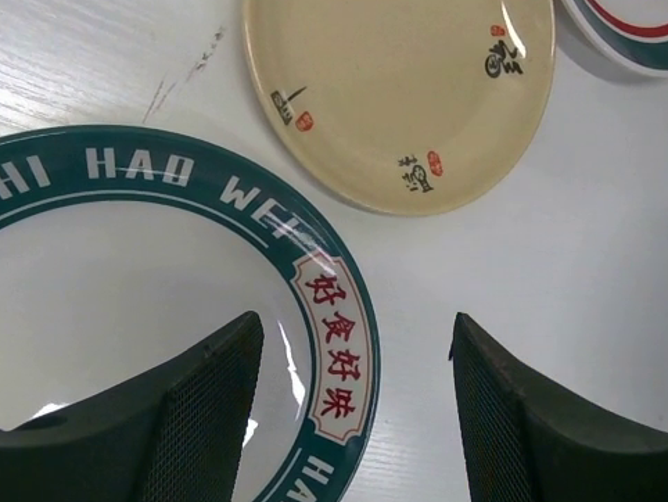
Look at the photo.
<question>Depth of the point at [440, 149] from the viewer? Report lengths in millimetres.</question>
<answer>253 mm</answer>
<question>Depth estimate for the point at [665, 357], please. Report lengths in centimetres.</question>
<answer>35.5 cm</answer>
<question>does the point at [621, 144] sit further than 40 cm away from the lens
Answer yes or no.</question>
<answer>no</answer>
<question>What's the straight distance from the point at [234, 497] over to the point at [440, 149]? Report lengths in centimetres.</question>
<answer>18.1 cm</answer>
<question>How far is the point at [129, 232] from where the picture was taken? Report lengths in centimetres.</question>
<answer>20.4 cm</answer>
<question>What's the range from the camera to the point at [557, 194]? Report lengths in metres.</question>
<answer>0.292 m</answer>
